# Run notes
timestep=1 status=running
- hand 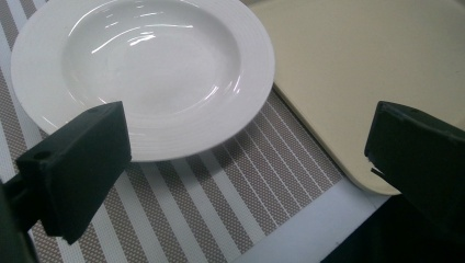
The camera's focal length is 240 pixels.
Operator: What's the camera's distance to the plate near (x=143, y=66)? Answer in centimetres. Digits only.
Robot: 23.0
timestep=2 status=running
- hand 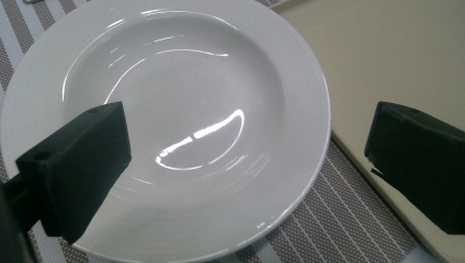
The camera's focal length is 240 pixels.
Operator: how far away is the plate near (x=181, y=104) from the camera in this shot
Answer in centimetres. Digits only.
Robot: 18.9
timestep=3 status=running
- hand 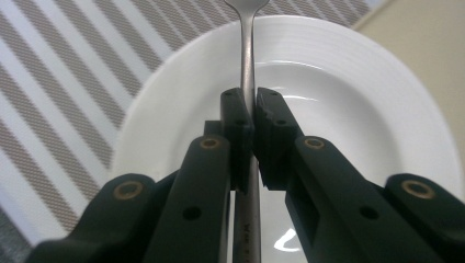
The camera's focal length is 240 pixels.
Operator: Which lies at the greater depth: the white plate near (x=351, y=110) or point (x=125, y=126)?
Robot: white plate near (x=351, y=110)
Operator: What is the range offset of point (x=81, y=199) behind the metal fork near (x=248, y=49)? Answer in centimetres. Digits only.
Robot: 3.6
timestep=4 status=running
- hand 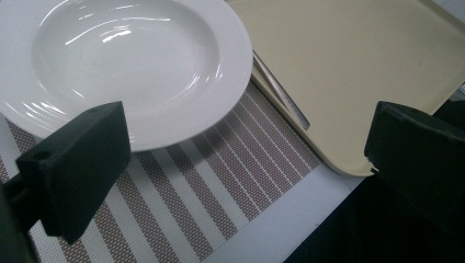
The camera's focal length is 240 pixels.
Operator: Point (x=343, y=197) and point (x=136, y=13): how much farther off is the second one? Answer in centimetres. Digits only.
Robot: 3.9
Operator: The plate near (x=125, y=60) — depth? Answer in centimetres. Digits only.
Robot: 22.6
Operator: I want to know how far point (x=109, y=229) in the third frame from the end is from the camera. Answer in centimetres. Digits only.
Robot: 13.2
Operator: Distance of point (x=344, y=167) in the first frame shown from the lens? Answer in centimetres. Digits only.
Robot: 20.9
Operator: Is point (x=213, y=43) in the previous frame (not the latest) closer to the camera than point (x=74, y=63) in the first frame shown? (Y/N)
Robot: Y
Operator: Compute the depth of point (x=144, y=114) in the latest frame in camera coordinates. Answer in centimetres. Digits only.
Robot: 20.3
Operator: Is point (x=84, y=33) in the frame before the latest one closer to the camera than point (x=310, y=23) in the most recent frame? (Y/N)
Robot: Y
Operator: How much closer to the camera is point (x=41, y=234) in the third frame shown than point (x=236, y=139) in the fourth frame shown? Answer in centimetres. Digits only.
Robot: 6.1
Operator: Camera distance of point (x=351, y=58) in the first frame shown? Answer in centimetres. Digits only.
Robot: 27.9
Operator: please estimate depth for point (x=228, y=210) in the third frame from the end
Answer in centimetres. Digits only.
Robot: 14.2
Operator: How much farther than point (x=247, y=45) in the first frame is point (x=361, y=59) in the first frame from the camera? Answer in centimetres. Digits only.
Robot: 5.0
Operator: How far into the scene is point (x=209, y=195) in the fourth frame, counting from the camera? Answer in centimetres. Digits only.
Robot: 18.7
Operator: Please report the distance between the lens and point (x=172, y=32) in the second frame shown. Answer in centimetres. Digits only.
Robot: 20.1
